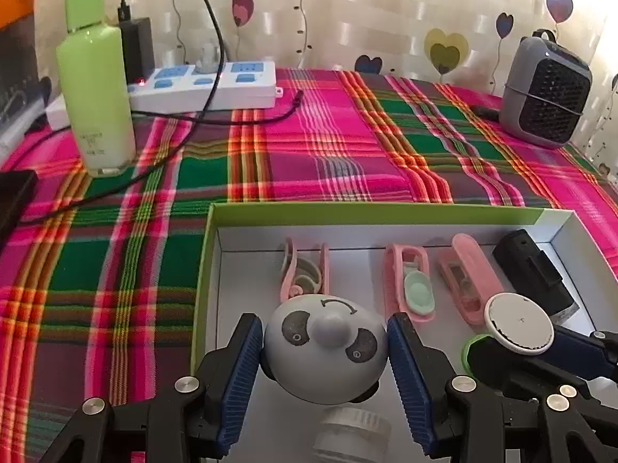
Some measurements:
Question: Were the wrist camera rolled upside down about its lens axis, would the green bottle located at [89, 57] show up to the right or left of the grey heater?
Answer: Right

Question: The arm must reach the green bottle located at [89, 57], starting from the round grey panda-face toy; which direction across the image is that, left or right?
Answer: Left

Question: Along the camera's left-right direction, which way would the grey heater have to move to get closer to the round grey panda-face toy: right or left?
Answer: Left

